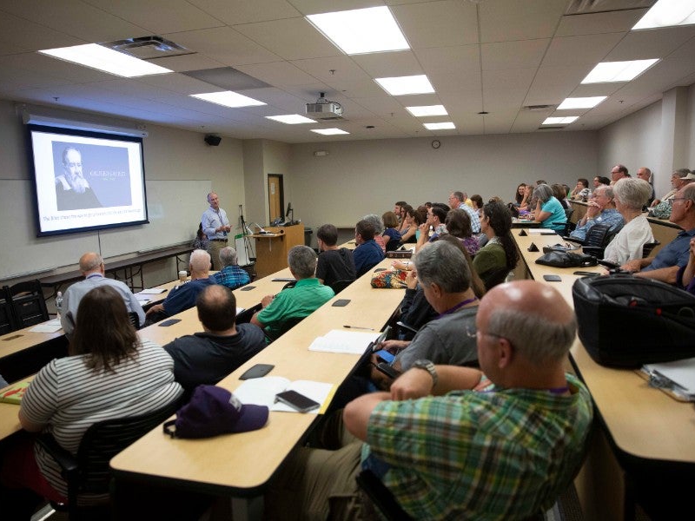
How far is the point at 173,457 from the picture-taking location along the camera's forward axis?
1462 millimetres

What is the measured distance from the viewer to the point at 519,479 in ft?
3.64

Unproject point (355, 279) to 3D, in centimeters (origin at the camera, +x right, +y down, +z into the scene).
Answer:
(8, 19, 472)

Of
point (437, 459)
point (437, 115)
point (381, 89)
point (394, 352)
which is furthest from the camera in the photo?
point (437, 115)

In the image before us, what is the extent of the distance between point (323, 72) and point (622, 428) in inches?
175

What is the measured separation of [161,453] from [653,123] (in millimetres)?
8755

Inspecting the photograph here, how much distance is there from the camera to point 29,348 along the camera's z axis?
122 inches

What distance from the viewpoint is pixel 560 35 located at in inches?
151

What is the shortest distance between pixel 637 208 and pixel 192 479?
3606mm

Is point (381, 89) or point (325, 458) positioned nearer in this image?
point (325, 458)

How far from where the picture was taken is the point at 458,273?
79.8 inches

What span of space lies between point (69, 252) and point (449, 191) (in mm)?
8888

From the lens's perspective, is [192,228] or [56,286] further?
[192,228]

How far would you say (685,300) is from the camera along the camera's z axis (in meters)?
1.53

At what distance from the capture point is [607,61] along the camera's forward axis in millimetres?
4762

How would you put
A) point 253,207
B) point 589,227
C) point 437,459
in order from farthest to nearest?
point 253,207 > point 589,227 > point 437,459

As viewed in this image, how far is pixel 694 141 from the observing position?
6.44 meters

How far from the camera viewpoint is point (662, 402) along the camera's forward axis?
141 cm

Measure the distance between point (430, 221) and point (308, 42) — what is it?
118 inches

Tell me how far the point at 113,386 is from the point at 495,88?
18.5 ft

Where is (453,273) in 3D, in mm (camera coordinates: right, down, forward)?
(457, 54, 2029)

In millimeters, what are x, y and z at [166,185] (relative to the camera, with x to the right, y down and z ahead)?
(-3394, -1408, 8732)

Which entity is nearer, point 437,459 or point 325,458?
point 437,459
